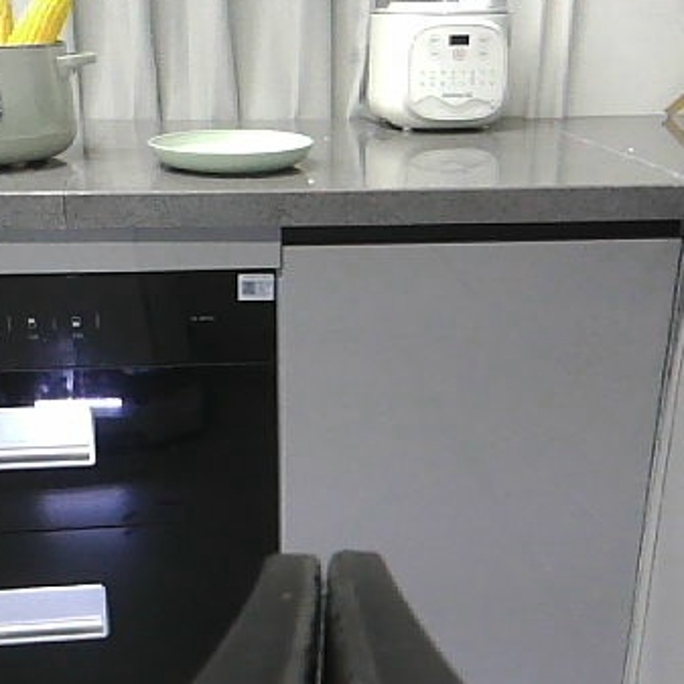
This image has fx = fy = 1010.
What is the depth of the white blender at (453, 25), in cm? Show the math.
True span ≈ 19.6 cm
Edges: (370, 25), (508, 25)
Span in the image = 508 - 370 = 138 px
Distance from the camera = focal length * true span / span in the image = 1010 * 19.6 / 138 = 143.4 cm
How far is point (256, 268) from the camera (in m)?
1.114
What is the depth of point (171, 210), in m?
1.066
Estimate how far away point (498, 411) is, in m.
1.223
